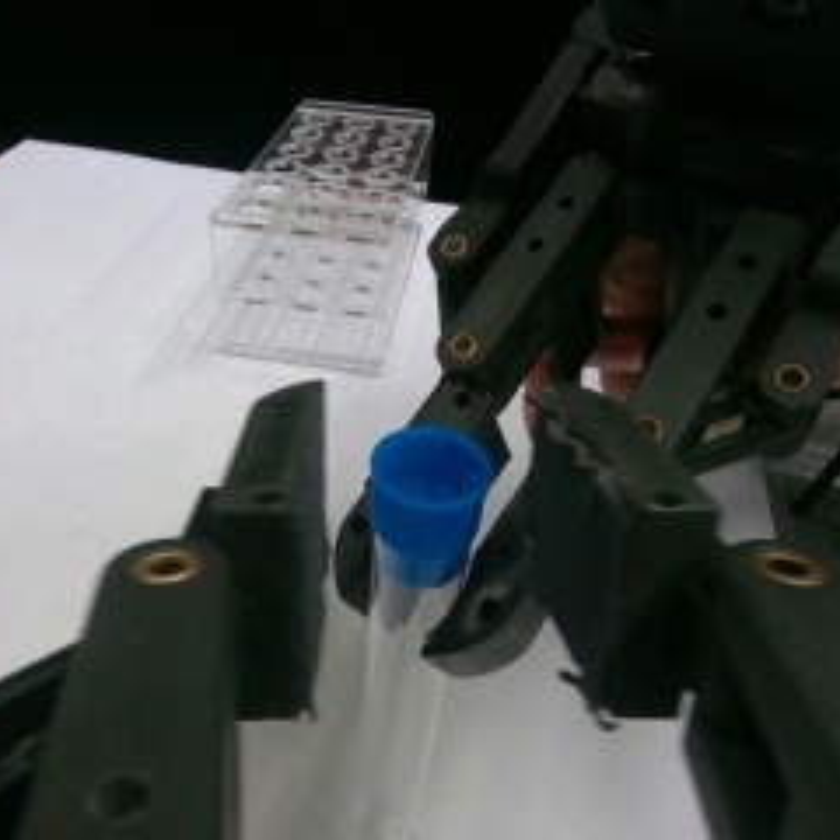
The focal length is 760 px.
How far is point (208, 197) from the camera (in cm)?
50.9
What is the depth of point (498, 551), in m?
0.12
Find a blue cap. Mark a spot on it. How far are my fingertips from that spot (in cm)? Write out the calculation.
Where the fingertips would meet: pixel (425, 471), depth ~ 11.4 cm
Blue cap: pixel (428, 463), depth ~ 10.7 cm
Forward = object depth - fingertip depth = 10.7 - 11.4 = -0.7 cm
Right of the fingertips ~ 0.0 cm
Down from the fingertips ~ -0.1 cm
Distance = sqrt(forward**2 + right**2 + down**2) = sqrt((-0.7)**2 + 0.0**2 + (-0.1)**2) = 0.7 cm
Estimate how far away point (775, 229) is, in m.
0.13
